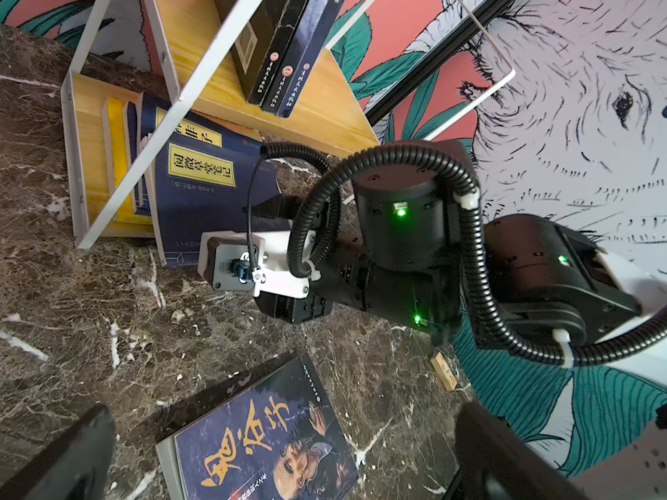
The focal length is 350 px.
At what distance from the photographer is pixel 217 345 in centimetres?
38.9

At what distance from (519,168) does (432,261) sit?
0.68 m

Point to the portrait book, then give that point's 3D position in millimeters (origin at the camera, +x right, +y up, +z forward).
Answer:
(262,465), at (-73, -198, 354)

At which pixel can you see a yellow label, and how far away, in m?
(202, 167), 0.375 m

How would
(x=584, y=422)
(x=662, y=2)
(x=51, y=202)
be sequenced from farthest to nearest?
1. (x=584, y=422)
2. (x=662, y=2)
3. (x=51, y=202)

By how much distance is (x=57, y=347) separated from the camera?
0.890 feet

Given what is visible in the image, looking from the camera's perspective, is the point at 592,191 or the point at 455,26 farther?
the point at 455,26

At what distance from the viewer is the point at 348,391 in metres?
0.52

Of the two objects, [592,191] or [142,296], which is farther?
[592,191]

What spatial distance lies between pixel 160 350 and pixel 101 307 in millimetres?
69

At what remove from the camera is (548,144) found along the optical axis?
0.77 m

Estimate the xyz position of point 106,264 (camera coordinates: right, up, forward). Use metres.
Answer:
(-0.233, -0.015, 0.330)

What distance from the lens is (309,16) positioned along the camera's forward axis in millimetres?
222

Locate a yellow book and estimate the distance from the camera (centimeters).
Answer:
(117, 153), 33.2 centimeters

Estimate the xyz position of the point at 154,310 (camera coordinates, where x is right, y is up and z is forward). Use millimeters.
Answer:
(-189, -59, 349)

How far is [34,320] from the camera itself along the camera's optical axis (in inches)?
10.43

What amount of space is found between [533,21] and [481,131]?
0.723ft

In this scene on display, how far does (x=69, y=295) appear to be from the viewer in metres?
0.29

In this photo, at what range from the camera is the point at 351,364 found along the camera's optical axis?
1.806ft

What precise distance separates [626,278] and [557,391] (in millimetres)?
650
